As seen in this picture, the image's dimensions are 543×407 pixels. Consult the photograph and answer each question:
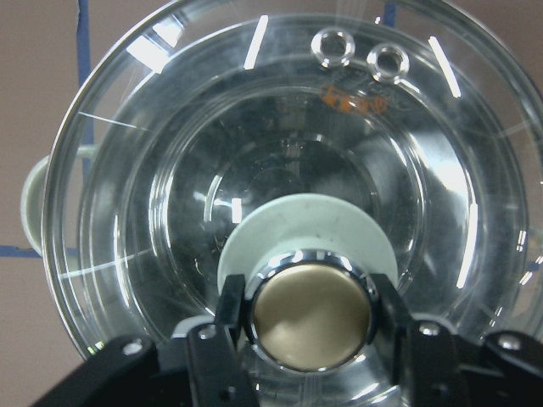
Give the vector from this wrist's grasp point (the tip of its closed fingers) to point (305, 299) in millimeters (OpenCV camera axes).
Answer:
(-3, -6, -27)

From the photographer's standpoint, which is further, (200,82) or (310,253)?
(200,82)

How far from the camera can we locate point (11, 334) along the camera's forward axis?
1.134 ft

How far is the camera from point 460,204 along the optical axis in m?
0.22

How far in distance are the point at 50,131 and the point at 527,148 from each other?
33.1 centimetres

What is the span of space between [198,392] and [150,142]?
6.09 inches

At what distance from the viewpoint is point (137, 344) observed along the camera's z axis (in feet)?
0.34

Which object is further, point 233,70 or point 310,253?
point 233,70

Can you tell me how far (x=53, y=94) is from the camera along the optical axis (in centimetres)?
31.4

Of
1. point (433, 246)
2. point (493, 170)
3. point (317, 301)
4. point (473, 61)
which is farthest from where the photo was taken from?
point (433, 246)

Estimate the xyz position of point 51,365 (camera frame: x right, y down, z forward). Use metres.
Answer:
(-0.203, 0.146, 0.353)

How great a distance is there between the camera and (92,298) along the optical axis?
0.20 meters

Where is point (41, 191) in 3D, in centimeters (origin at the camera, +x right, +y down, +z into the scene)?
(-12.7, -0.6, 21.2)

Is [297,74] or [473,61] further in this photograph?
[297,74]

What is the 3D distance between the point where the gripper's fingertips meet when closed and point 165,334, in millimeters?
107

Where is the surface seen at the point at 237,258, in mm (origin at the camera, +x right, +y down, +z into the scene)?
(-16, 22, 158)

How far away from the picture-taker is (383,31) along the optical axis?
181 millimetres

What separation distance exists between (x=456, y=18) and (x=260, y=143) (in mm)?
133

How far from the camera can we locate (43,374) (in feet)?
1.16

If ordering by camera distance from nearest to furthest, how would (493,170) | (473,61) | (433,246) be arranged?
(473,61) < (493,170) < (433,246)

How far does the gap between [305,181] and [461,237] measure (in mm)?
101

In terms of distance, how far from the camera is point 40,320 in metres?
0.34

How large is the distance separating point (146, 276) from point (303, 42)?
156 mm

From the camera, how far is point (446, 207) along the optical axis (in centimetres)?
22.5

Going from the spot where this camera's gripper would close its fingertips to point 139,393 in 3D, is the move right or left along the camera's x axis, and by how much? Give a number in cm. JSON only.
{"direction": "left", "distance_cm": 4.5}

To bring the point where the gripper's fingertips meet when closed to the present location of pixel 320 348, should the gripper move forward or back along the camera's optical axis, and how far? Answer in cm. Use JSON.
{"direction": "back", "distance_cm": 2.9}

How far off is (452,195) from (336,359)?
0.13 meters
